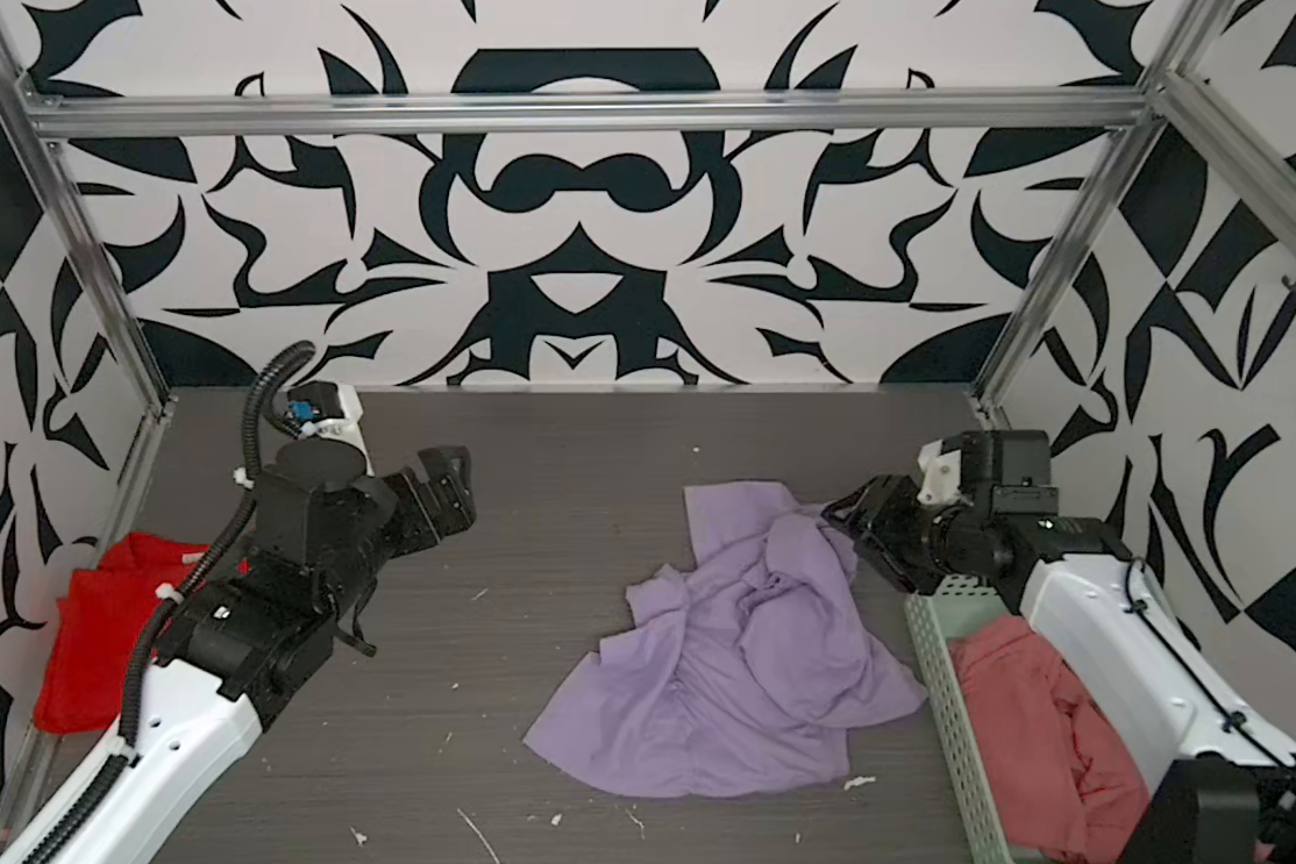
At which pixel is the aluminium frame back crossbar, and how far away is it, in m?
(56, 120), 0.953 m
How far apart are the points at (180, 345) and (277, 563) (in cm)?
78.9
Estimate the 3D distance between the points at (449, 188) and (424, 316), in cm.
18.6
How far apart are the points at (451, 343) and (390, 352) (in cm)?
9.0
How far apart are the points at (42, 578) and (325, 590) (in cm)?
60.4
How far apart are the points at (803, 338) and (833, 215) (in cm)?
20.0
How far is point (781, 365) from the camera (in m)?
1.258
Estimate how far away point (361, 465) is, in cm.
55.5
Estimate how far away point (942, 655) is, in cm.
89.0
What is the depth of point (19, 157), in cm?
97.4
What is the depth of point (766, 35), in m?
0.909
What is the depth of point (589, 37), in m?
0.911
